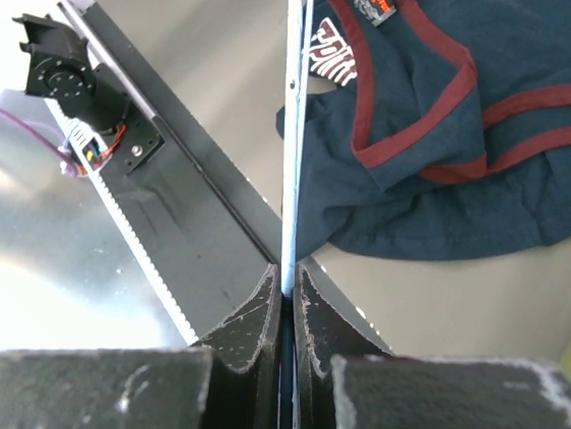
**What's the camera's distance to the spot at pixel (x=231, y=233)?**
About 457 mm

**What's the distance to the spot at pixel (x=392, y=257) from the camera position?**
About 377 mm

**From where this photo was taken, how far away is the spot at pixel (x=265, y=185)?**
About 460 mm

**Is the separation between the spot at pixel (x=502, y=198) and the camera under 600 mm? Yes or no?**
Yes

**Given the spot at pixel (x=426, y=236) and the spot at pixel (x=41, y=39), return the one closer to the camera.**
The spot at pixel (x=426, y=236)

